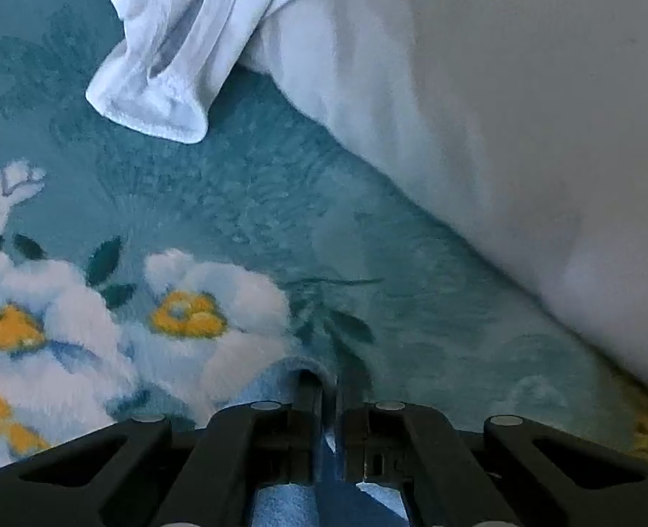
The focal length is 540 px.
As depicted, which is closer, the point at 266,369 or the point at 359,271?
the point at 266,369

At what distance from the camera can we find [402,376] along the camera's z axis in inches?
9.59

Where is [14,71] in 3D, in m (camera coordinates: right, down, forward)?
(-0.152, -0.092, 0.220)

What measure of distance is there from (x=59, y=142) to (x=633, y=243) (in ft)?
0.977

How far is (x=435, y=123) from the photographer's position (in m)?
0.236

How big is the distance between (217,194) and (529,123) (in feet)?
0.522

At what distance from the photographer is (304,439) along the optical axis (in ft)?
0.343

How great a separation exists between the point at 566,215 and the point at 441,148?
0.075 m

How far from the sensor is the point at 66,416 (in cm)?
19.1

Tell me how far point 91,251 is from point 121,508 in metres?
0.164

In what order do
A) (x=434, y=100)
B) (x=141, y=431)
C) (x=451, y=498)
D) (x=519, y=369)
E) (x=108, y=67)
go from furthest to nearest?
(x=519, y=369) → (x=434, y=100) → (x=108, y=67) → (x=141, y=431) → (x=451, y=498)

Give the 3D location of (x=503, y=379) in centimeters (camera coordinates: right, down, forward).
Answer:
(9.2, 6.0, 26.2)

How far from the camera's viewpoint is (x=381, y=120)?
23.9 cm

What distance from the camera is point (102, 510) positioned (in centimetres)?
6.4

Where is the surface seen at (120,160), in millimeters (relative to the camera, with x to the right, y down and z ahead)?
(-92, -45, 228)

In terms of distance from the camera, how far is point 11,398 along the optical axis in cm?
18.5

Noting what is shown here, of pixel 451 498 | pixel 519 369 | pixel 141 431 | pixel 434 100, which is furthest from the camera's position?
pixel 519 369

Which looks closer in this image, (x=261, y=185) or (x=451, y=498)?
(x=451, y=498)

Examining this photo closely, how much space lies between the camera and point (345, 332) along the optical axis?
241 millimetres

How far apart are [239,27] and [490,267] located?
0.571 ft

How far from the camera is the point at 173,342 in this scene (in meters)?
0.214

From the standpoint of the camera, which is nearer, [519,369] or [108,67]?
[108,67]

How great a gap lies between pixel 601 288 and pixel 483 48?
0.142 m
